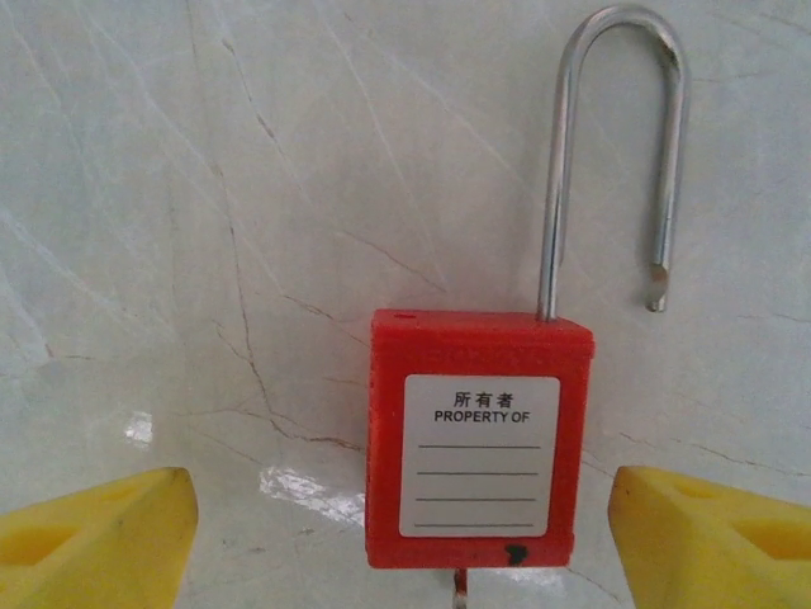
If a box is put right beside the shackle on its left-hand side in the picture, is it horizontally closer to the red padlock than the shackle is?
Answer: yes
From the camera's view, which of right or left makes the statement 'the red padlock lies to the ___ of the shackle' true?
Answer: left
